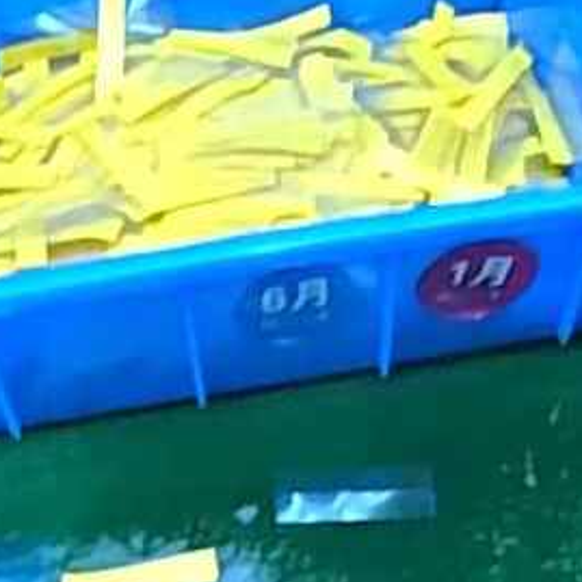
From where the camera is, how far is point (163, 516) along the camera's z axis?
301 millimetres

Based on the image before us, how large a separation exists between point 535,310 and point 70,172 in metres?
0.13

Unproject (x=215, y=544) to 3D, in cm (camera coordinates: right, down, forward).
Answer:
(-1.8, 6.0, 29.6)

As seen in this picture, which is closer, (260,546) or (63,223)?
(260,546)

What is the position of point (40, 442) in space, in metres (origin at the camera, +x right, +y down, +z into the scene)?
(-0.063, 0.038, 0.314)

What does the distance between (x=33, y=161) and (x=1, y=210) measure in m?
0.02

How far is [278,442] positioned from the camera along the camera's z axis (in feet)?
1.03

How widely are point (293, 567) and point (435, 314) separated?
2.76 inches

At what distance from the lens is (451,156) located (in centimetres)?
34.3

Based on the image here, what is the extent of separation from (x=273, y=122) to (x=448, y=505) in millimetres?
115

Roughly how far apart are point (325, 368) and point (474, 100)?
0.304ft

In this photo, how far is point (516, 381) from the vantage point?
325mm

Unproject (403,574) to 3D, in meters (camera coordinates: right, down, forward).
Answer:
(0.026, 0.066, 0.291)

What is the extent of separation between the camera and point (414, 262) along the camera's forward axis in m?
0.29

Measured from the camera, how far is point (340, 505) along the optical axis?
0.30 metres

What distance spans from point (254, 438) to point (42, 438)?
2.11 inches

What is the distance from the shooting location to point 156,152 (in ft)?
1.12

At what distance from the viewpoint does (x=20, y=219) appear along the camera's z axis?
329mm

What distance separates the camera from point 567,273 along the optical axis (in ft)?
0.99
